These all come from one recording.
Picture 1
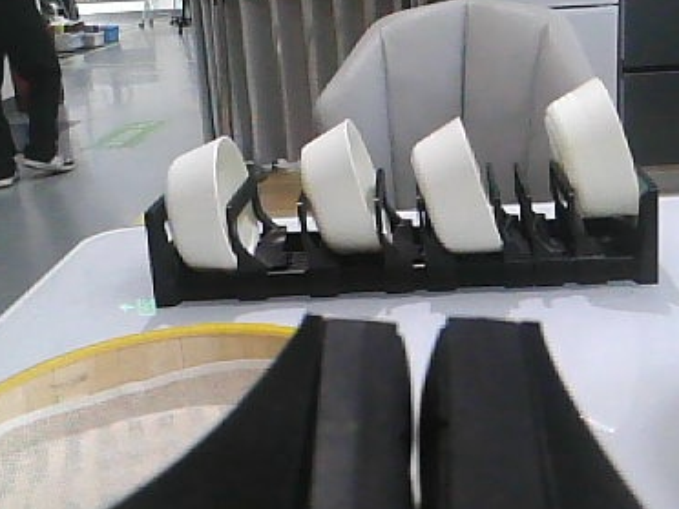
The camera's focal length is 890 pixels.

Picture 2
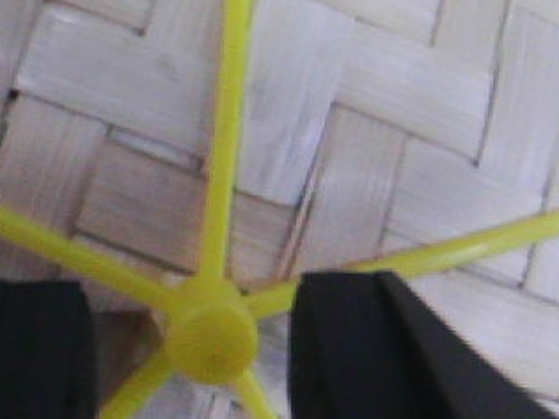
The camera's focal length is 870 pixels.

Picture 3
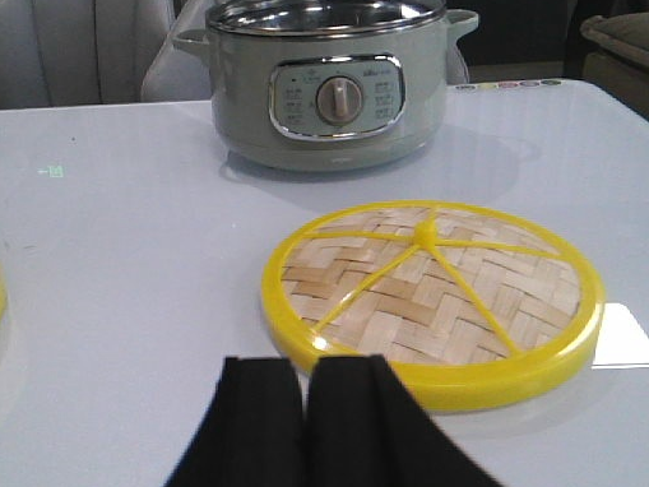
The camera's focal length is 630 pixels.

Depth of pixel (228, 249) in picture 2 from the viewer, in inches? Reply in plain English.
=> Looks like 5.6 inches.
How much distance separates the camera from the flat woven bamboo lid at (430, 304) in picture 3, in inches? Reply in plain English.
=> Somewhere near 14.7 inches.
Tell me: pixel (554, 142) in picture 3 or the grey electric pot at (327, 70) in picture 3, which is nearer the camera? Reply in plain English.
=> The grey electric pot at (327, 70) in picture 3 is nearer.
